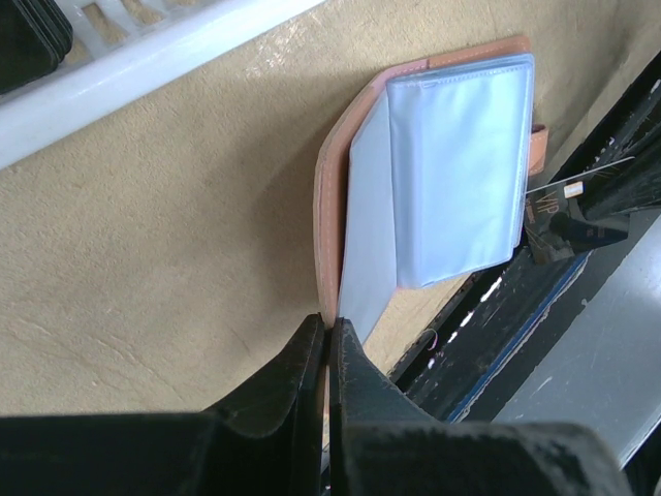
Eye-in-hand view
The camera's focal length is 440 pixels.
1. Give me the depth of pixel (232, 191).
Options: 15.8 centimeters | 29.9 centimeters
15.8 centimeters
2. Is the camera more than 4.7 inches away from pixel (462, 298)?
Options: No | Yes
Yes
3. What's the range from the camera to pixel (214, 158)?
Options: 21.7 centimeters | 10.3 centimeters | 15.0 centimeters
15.0 centimeters
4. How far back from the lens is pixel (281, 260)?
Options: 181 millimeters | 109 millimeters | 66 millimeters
181 millimeters
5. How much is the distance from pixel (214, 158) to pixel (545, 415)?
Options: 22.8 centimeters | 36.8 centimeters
36.8 centimeters
